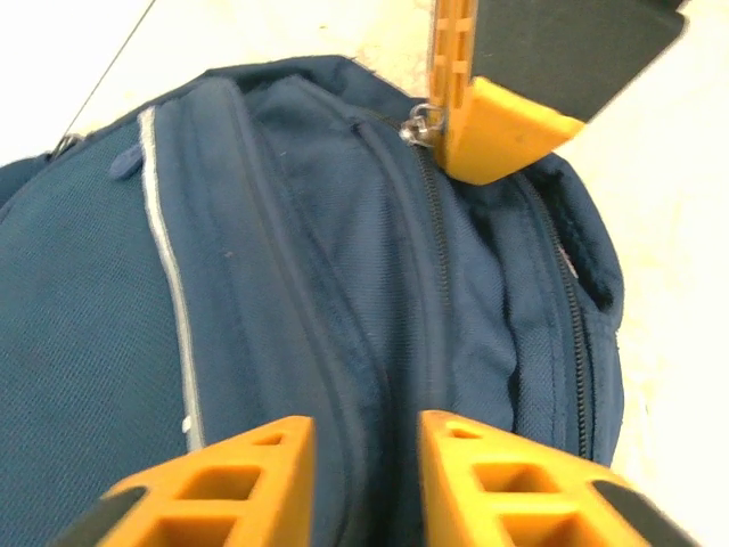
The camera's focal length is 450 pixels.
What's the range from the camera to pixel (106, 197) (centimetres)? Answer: It's roughly 19.4 cm from the lens.
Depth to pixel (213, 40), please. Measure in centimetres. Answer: It's 43.6 cm away.
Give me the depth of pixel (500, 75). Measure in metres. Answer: Its depth is about 0.112 m.
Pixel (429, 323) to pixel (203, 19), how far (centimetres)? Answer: It comes to 47.4 cm.
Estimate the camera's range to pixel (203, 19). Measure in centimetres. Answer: Maybe 46.3 cm.
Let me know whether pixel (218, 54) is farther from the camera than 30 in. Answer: No.
